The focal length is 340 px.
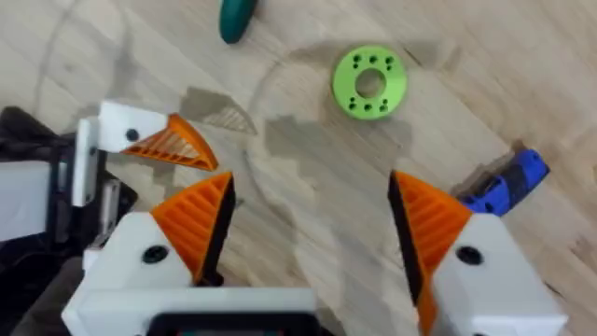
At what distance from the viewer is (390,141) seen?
452 mm

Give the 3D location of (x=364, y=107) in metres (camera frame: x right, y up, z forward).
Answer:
(0.076, 0.068, 0.421)

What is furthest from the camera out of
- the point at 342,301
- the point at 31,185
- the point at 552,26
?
the point at 342,301

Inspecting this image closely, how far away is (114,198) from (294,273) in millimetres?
280

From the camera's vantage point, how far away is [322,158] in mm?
460

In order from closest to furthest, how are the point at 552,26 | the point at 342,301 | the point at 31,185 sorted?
1. the point at 31,185
2. the point at 552,26
3. the point at 342,301

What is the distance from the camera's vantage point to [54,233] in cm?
27.6

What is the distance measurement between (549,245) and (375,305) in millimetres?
265

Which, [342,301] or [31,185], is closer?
[31,185]

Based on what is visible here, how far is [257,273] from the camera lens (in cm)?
51.2

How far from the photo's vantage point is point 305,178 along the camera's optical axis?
469 mm

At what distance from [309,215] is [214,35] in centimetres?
26.7

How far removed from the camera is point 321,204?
1.572ft

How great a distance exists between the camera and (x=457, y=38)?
415 mm

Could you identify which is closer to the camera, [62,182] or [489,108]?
[62,182]

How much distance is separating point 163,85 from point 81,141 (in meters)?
0.199

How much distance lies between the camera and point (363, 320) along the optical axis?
0.532 meters

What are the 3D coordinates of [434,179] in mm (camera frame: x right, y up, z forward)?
(179, -23, 464)

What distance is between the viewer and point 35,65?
437 mm

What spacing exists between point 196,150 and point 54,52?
29.3cm

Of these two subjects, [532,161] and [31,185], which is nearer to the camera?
[31,185]

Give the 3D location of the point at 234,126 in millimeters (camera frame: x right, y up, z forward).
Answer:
(-90, 48, 451)

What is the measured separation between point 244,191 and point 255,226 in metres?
0.054
